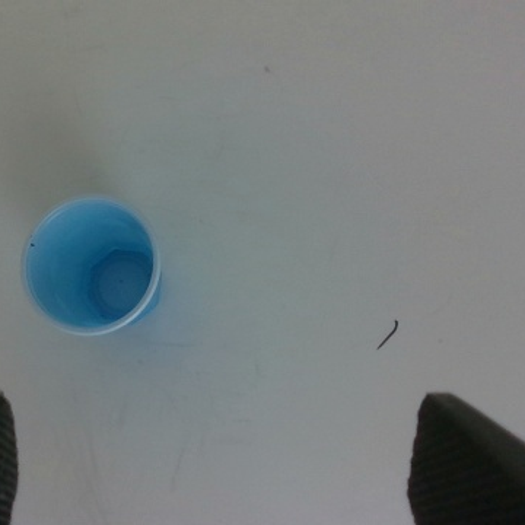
With 200mm more along my pointing direction, would I still be short of the cup? Answer in JSON.
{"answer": true}
How far to the side of the end effector does the cup lie, in mm? Answer in JSON. Use signs: + is right.
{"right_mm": -61}
